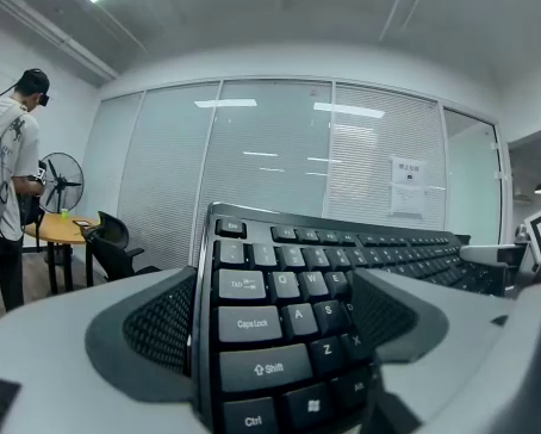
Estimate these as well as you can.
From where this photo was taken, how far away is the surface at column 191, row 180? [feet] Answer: Around 4.9 ft.
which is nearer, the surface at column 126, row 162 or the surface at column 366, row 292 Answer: Looks like the surface at column 366, row 292.
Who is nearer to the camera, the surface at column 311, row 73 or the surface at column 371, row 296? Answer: the surface at column 371, row 296
